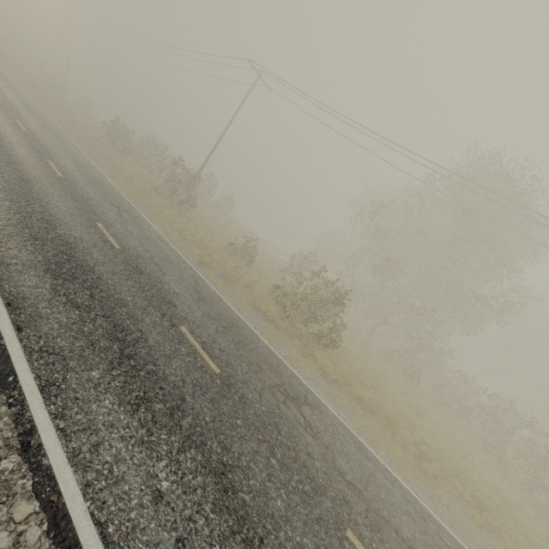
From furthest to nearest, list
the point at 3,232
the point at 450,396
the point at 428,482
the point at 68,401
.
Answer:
the point at 450,396, the point at 428,482, the point at 3,232, the point at 68,401

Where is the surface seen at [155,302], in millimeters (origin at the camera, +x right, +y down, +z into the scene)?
(-3479, 816, 8039)

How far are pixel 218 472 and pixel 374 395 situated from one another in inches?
403

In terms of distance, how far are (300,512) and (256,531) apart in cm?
109

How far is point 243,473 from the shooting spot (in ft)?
16.3

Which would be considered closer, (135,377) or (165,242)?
(135,377)

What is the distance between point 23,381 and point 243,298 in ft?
31.8

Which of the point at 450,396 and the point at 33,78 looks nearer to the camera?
the point at 450,396

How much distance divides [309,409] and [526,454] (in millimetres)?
13600

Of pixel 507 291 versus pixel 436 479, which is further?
pixel 507 291

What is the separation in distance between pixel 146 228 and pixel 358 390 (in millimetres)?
12131

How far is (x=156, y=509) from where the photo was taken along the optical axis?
12.4 ft

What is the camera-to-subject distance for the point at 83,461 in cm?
378

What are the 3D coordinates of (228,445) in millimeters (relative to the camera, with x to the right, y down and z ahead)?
(-886, 3305, 5301)

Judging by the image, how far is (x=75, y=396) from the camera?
4.45 meters

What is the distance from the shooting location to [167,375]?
5.91 metres

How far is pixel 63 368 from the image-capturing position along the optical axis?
473 cm

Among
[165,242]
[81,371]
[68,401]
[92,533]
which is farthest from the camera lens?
[165,242]

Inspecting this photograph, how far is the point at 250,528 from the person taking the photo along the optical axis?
4.25 m

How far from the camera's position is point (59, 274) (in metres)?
6.67

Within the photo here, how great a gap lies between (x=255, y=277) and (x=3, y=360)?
43.4 ft

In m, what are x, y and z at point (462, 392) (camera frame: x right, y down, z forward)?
(12.84, 8.04, 18.72)
